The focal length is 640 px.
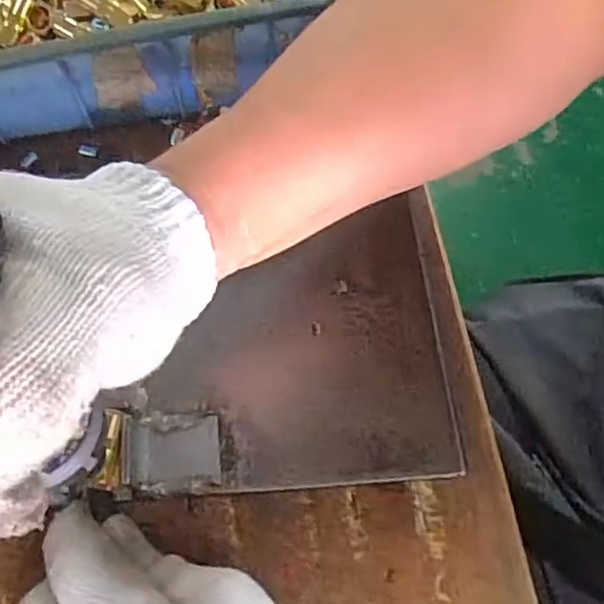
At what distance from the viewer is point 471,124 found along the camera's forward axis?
0.258m

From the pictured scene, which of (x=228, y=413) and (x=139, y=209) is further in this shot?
(x=228, y=413)

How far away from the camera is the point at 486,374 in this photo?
0.477 metres

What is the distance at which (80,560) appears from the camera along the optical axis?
231mm

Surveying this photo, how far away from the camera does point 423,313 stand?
321 millimetres

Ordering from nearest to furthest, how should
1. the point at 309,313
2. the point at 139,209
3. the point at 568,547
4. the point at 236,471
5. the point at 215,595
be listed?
the point at 139,209
the point at 215,595
the point at 236,471
the point at 309,313
the point at 568,547

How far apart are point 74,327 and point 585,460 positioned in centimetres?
38.7

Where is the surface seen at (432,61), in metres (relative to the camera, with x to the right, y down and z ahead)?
(0.050, -0.093, 0.247)

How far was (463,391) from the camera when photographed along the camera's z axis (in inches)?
12.66

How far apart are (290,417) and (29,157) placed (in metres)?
0.220

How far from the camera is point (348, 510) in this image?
301 mm

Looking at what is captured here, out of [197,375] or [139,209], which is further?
[197,375]

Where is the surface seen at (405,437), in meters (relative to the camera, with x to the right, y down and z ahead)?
(0.044, 0.058, 0.296)

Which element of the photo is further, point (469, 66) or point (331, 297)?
point (331, 297)

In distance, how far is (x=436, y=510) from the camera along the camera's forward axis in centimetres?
30.1

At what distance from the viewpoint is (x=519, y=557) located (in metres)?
0.296

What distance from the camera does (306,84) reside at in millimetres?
242

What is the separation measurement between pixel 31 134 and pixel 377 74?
233 millimetres

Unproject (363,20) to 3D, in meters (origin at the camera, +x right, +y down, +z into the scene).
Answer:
(0.024, -0.110, 0.246)

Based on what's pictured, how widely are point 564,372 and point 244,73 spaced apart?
296mm

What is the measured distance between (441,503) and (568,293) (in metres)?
0.277

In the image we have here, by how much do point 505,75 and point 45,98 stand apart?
0.241 meters

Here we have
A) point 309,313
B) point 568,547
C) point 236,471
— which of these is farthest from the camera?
point 568,547
